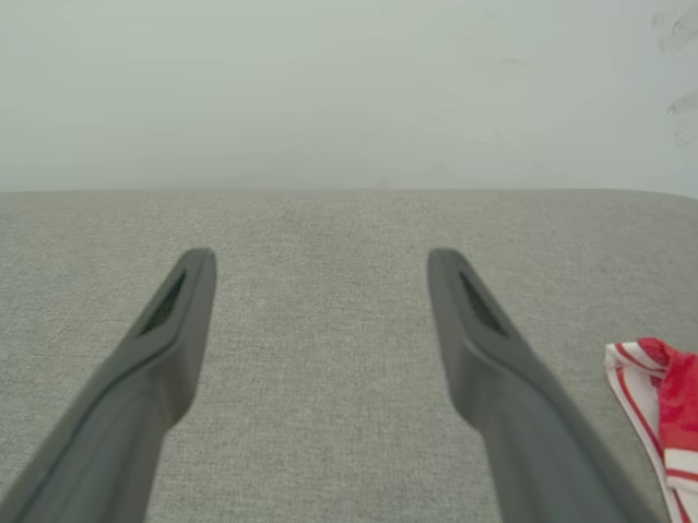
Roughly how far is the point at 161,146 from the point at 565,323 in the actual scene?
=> 56.1 centimetres
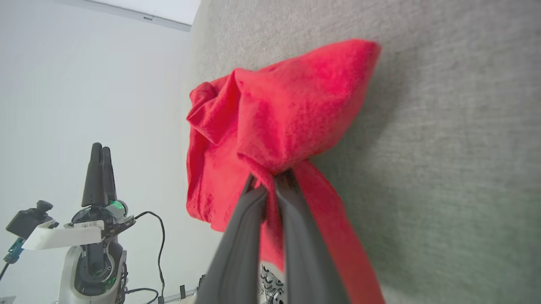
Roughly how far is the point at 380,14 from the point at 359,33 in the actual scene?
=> 1.2 centimetres
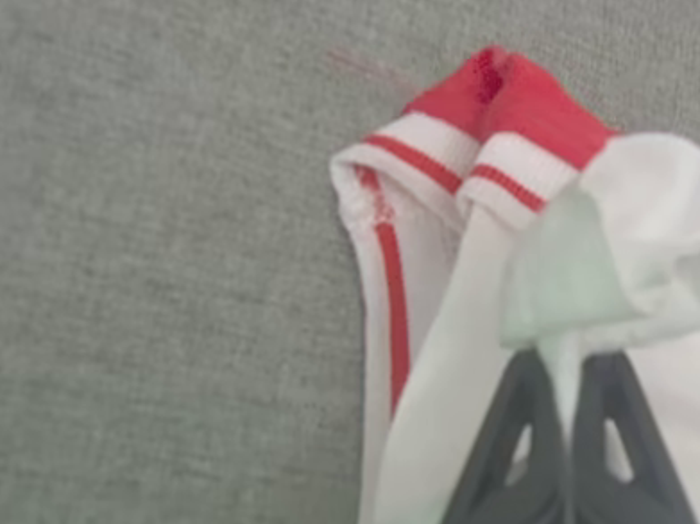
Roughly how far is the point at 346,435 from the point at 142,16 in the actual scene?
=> 8.3 centimetres
